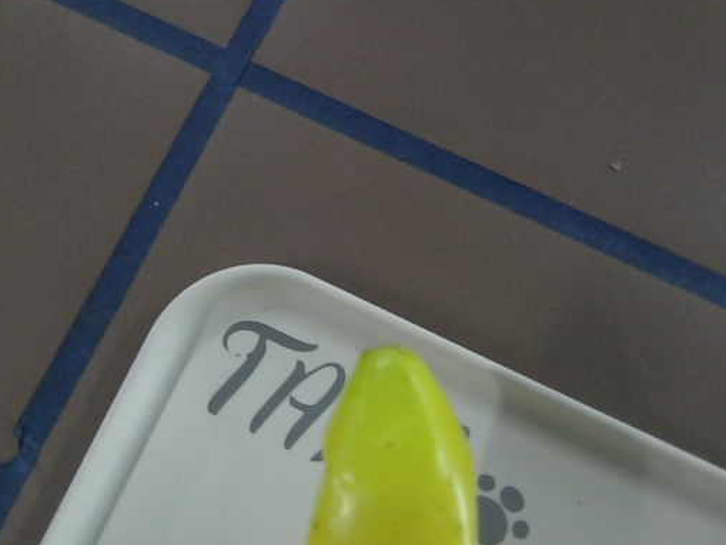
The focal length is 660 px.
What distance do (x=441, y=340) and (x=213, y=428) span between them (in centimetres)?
7.6

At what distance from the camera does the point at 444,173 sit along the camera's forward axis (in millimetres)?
227

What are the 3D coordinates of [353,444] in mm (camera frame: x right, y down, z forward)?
(-2, 37, 144)

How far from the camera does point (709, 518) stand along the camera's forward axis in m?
0.209

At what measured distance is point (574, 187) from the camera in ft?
0.754

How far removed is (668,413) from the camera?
8.52 inches

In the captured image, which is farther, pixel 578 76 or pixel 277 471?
pixel 578 76

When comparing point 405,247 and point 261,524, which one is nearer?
point 261,524

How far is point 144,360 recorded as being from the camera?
20.1 cm

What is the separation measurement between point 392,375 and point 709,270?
135 mm

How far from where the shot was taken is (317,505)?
14.3 cm

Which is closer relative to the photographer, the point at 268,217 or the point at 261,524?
the point at 261,524

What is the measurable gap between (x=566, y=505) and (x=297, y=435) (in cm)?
8.6

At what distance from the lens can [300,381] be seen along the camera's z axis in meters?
0.209

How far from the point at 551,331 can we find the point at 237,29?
150 millimetres

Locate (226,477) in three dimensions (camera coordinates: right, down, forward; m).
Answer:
(-0.042, 0.063, 0.202)

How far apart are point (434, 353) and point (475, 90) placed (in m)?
0.094

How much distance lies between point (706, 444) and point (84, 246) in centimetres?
21.1

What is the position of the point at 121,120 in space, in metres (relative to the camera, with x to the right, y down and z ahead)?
(-0.082, -0.052, 0.224)

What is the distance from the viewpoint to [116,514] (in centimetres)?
19.3

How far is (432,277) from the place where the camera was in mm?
220
